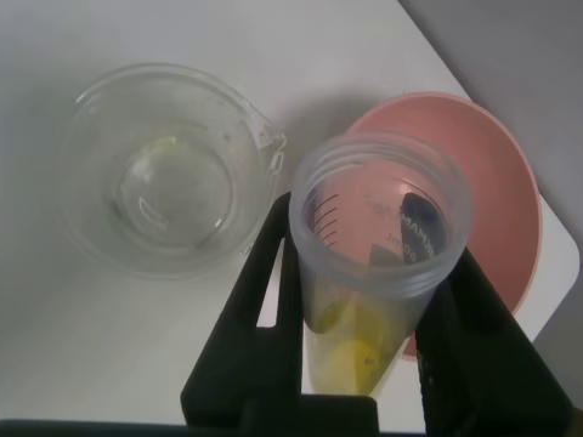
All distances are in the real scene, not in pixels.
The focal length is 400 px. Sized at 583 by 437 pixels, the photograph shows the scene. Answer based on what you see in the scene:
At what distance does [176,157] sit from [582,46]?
0.825 ft

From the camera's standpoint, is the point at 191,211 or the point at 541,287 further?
the point at 541,287

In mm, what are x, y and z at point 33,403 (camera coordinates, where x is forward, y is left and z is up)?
(232, 146, -105)

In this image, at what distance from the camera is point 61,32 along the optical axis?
238mm

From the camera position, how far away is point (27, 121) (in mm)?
234

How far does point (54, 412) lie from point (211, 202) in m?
0.15

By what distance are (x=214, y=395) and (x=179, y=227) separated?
0.19 m

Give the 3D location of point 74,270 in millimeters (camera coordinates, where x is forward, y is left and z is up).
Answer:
(238, 126, -30)

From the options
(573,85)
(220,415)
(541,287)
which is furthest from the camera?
(541,287)

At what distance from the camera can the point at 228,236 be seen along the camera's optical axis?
260mm

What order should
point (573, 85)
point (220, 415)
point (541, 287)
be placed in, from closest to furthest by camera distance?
point (220, 415), point (573, 85), point (541, 287)

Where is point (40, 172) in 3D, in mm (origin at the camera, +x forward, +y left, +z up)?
(235, 143, 26)

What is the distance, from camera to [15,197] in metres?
0.23

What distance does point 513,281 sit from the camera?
23.8cm

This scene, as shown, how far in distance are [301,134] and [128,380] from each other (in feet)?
0.63

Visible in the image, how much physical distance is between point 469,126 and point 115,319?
0.807 ft

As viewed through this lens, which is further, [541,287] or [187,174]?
[541,287]

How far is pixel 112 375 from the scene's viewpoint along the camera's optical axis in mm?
242

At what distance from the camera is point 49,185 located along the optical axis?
236 millimetres

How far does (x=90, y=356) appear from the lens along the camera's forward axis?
240 mm

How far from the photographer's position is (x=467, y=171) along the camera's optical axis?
26.0cm

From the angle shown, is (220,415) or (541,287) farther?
(541,287)

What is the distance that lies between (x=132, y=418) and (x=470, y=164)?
10.55 inches
